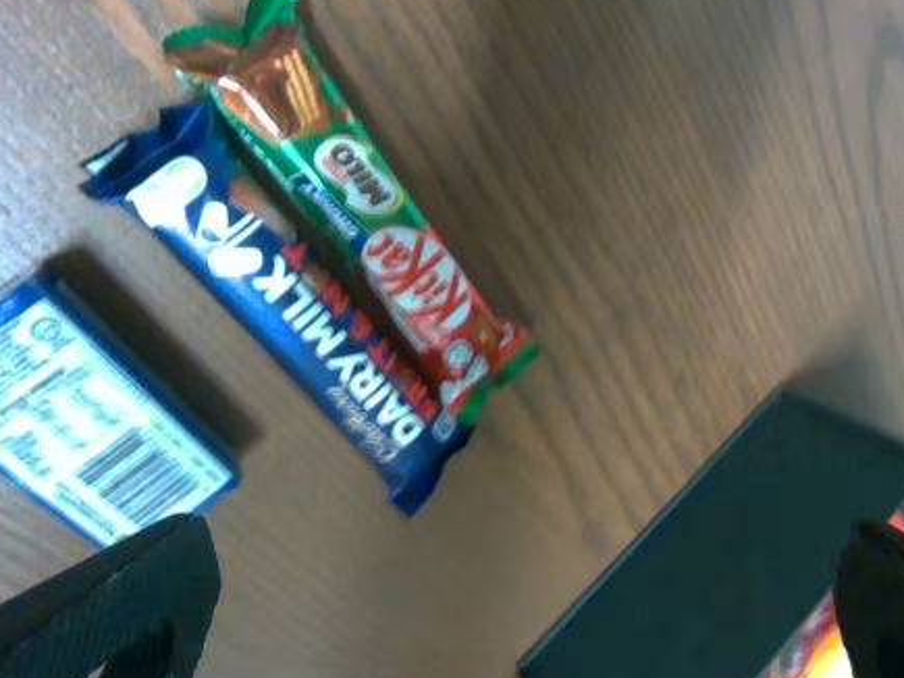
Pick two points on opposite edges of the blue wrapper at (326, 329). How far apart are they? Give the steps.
True span: about 13.2 cm
Opposite edges: (133, 134), (449, 452)
Span in pixels = sqrt((449 - 133)^2 + (452 - 134)^2) = 448 px
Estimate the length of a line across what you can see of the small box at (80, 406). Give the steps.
True span: about 4.0 cm
Opposite edges: (9, 476), (131, 357)
Span in pixels = sqrt((131 - 9)^2 + (476 - 357)^2) = 170 px
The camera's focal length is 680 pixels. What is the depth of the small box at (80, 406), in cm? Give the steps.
Distance from the camera = focal length * true span / span in pixels = 680 * 4.0 / 170 = 16.0 cm
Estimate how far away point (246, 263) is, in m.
0.184
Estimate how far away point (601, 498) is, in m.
0.291
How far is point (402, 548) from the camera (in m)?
0.251
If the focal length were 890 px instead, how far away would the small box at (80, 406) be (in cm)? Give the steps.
Distance from the camera = focal length * true span / span in pixels = 890 * 4.0 / 170 = 20.9 cm
